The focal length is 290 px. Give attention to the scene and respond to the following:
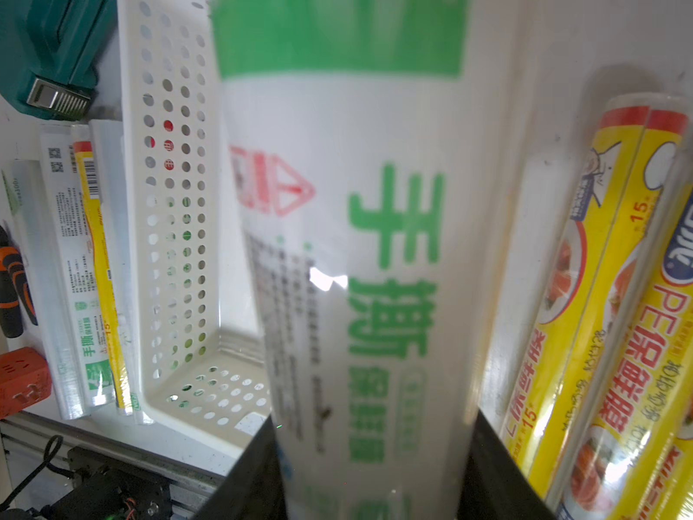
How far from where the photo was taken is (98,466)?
44.7cm

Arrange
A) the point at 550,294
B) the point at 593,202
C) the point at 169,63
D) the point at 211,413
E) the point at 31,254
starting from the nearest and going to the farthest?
the point at 593,202
the point at 550,294
the point at 169,63
the point at 211,413
the point at 31,254

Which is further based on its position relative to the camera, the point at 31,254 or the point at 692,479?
the point at 31,254

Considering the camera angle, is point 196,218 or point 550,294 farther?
point 196,218

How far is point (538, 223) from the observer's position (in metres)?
0.206

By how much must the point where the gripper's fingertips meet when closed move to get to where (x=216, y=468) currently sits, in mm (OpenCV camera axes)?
(-167, 192, 279)

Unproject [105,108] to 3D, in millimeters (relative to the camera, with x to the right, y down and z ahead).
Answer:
(-276, -162, 348)

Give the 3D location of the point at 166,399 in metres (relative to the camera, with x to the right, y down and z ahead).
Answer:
(-0.158, 0.115, 0.268)

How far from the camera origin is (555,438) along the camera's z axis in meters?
0.186

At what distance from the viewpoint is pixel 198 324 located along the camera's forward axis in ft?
0.961

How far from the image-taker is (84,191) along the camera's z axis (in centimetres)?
32.2

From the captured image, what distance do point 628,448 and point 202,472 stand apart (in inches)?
17.48

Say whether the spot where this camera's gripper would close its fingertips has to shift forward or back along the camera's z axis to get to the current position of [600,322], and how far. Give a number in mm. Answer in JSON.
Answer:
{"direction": "forward", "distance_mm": 70}

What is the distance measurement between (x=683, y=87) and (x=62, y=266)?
0.573m

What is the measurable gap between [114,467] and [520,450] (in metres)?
0.525

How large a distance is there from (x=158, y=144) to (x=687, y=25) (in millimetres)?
359

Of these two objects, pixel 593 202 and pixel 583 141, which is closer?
pixel 593 202

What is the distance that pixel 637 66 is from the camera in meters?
0.173

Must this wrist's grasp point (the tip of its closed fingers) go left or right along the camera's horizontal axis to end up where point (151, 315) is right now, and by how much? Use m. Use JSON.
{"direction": "left", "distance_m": 0.169}

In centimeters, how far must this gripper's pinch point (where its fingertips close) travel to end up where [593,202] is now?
17.5

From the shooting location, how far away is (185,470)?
1.312ft

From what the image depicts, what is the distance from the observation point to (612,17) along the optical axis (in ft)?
0.571

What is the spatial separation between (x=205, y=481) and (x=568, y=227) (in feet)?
1.549

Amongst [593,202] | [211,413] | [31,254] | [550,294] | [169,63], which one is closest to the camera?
[593,202]

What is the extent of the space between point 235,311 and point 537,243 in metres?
0.287

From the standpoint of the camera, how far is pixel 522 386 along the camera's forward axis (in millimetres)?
201

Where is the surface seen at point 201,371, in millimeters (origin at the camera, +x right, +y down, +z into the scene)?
(-143, 103, 300)
